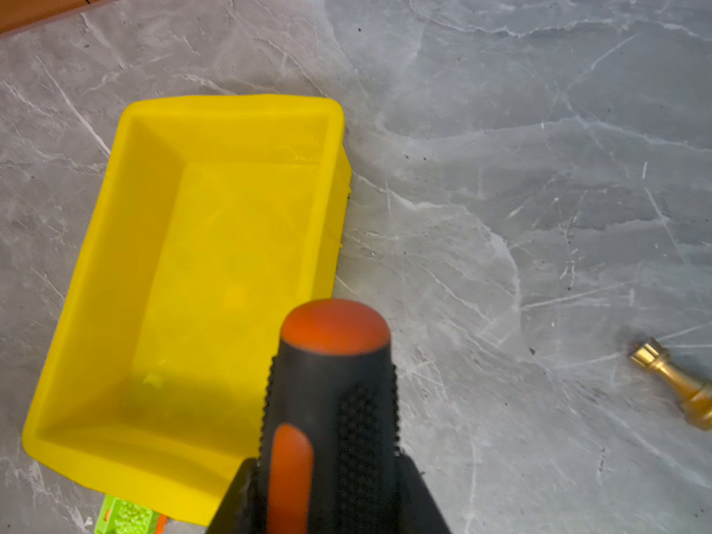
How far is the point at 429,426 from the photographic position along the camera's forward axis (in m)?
0.26

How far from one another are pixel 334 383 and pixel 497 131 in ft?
0.93

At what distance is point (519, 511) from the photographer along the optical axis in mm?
244

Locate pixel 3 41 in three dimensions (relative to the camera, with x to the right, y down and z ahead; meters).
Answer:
(-0.455, -0.273, 0.461)

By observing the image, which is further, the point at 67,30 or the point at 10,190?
the point at 67,30

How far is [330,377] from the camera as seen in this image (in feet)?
0.24

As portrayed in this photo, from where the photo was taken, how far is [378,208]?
0.31m

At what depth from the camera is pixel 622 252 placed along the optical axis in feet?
0.88

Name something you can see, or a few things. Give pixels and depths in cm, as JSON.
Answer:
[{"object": "screwdriver", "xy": [332, 399], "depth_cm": 7.2}, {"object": "yellow bin", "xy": [231, 102], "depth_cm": 26.7}, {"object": "small green-and-orange toy block", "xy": [127, 522], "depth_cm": 26.0}, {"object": "brass fitting", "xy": [685, 389], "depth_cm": 22.9}]

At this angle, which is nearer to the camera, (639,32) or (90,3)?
(639,32)

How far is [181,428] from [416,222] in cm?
23.3

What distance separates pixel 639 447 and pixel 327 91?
327 mm

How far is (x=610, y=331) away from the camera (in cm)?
25.7

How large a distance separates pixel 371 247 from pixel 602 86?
202 millimetres

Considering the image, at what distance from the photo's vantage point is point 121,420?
0.974 ft

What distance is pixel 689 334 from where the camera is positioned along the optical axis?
0.817 ft

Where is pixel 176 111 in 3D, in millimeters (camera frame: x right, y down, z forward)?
(-133, -108, 275)

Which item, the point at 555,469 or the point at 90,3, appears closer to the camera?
the point at 555,469
